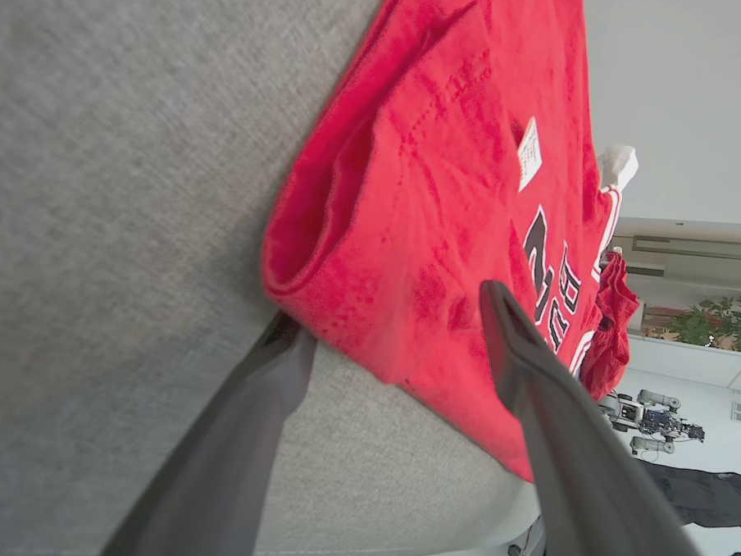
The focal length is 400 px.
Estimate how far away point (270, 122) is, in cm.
8.4
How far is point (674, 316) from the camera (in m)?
3.587
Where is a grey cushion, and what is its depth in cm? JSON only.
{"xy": [90, 116], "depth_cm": 6.1}
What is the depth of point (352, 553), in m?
0.191
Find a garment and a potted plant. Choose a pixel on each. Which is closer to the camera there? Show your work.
Garment: pixel (720, 499), depth: about 145.3 cm
Potted plant: pixel (728, 321), depth: about 329.4 cm
Compare the depths: 145.3 < 329.4
Closer: garment
